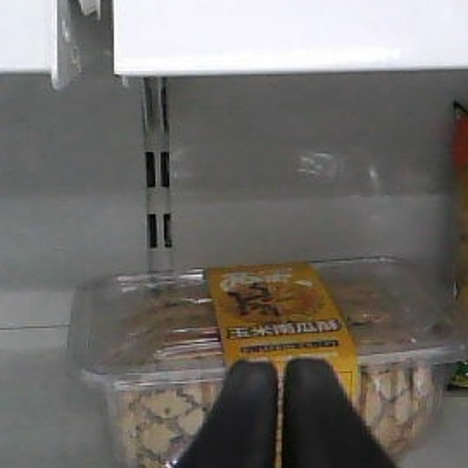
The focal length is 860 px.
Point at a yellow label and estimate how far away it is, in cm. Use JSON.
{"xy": [280, 315], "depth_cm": 51.8}
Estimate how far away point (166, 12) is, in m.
0.252
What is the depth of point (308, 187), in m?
0.665
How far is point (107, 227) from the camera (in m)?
0.663
